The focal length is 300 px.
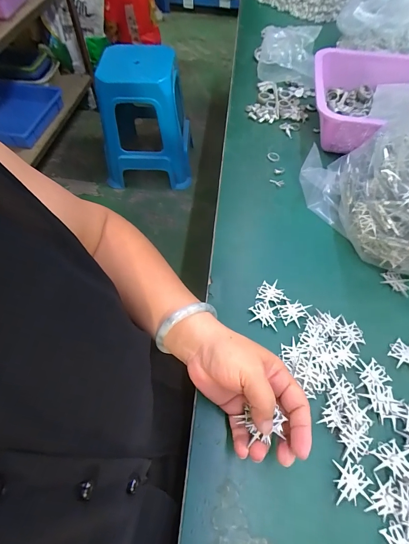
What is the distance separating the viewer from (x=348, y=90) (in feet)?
1.87

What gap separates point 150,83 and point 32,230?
1.07 m

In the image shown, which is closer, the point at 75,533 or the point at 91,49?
the point at 75,533

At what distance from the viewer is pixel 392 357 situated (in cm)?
33.6

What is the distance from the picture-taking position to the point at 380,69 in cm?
54.1

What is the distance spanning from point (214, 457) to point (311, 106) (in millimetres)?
624

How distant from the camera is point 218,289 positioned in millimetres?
381

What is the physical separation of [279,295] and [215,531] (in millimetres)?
240

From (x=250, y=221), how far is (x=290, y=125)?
24.3 cm

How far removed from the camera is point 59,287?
0.22 meters

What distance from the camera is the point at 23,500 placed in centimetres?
14.6

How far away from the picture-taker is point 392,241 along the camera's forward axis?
357mm

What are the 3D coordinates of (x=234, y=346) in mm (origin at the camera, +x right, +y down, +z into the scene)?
(26, 64, 256)

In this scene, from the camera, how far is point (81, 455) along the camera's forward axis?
0.17m

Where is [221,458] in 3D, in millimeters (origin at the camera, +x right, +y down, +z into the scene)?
(16, 178, 286)

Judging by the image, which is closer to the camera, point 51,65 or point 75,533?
point 75,533

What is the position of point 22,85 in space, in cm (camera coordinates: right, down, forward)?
(-82.4, -84.3, 135.2)

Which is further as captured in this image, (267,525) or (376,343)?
(376,343)

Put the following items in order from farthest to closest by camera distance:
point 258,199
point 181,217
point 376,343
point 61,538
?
point 181,217
point 258,199
point 376,343
point 61,538

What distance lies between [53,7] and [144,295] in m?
1.61

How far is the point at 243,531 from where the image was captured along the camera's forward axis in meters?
0.26

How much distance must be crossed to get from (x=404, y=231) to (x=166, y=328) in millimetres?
298

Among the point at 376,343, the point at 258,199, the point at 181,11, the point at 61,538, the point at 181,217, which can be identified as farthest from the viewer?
the point at 181,11
